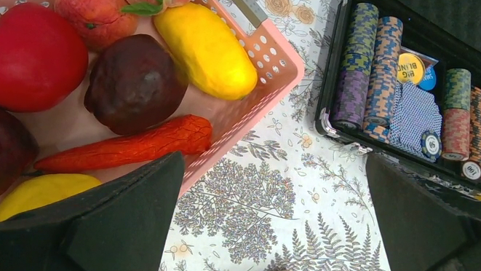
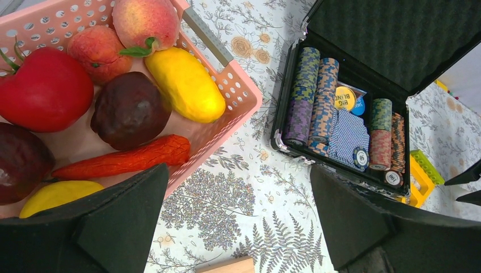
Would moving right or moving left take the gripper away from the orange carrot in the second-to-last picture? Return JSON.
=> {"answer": "right"}
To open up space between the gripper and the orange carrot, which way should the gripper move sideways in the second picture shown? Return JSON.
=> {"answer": "right"}
